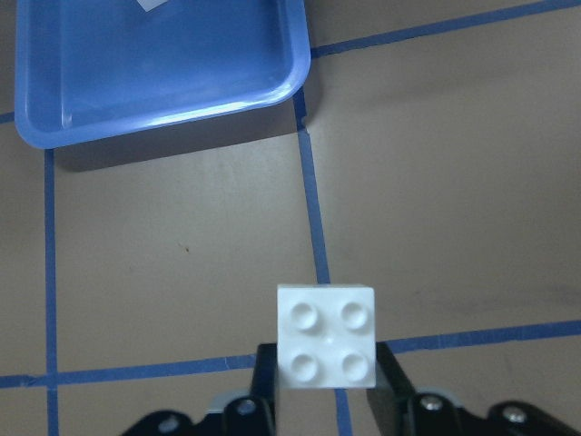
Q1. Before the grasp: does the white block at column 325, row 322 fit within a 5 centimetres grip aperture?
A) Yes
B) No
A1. A) Yes

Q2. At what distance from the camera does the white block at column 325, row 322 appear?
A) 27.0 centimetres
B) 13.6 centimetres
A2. B) 13.6 centimetres

